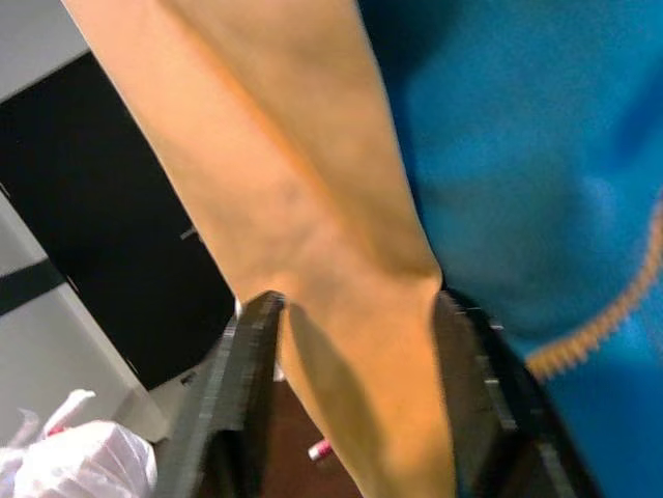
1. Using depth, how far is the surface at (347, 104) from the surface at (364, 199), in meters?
0.022
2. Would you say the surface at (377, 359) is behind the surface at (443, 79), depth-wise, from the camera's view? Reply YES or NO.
YES
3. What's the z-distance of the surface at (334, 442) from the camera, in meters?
0.122
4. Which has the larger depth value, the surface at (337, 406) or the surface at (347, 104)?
surface at (337, 406)
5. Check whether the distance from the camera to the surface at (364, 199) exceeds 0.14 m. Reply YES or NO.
NO
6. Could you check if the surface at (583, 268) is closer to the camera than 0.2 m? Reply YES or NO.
YES
